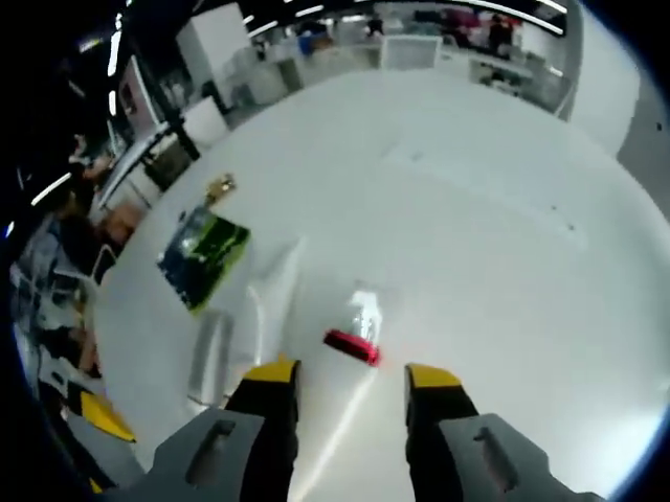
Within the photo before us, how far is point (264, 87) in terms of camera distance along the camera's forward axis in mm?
2407

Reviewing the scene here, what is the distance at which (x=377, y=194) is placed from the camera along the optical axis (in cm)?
23.8

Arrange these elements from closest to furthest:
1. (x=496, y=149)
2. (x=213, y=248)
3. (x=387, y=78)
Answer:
(x=213, y=248) < (x=496, y=149) < (x=387, y=78)

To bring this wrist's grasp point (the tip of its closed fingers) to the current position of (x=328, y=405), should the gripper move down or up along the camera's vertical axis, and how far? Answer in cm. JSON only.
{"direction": "down", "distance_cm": 2.7}

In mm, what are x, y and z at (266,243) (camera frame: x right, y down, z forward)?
(-88, -20, 228)

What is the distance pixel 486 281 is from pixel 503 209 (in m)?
0.100

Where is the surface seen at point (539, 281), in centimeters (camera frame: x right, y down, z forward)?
(18.4, 2.0, 15.5)

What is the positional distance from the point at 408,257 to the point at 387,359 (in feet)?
0.292

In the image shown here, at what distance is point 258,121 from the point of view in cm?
45.6

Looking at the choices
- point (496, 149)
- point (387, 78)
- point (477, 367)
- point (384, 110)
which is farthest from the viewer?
point (387, 78)

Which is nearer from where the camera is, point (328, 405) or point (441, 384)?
point (441, 384)

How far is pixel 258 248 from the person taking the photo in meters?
0.226

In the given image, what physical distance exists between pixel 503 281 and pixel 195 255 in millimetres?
343

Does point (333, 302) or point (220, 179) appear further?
point (220, 179)

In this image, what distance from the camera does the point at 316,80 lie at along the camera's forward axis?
6.458 feet

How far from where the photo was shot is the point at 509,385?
120 mm

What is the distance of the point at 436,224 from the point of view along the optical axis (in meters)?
0.206

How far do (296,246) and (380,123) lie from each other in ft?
0.892

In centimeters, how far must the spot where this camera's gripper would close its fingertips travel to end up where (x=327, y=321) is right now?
5.5

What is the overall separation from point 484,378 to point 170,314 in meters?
0.331

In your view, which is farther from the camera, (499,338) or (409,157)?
(409,157)

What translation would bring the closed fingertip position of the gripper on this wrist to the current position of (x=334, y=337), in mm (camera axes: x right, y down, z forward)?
(-20, -10, 0)

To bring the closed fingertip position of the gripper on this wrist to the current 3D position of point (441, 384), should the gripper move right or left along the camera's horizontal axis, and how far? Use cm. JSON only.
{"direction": "right", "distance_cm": 2.9}

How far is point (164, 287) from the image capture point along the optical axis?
22.5 cm

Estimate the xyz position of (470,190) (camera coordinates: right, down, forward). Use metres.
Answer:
(0.142, -0.082, 0.222)

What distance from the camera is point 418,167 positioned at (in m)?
0.253

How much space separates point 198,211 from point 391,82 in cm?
61.1
